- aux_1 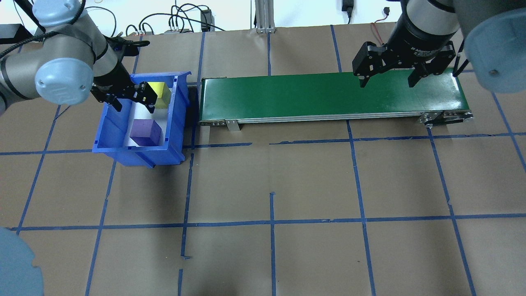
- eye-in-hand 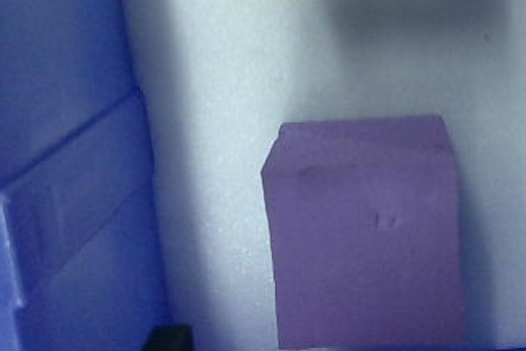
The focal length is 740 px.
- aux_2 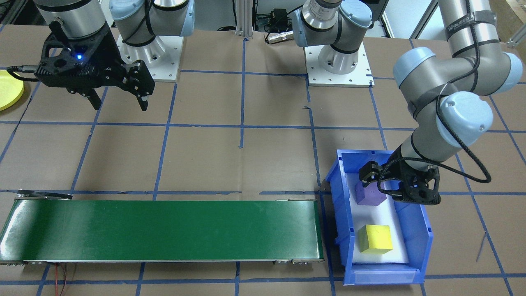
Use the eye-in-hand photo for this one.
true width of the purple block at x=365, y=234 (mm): 57
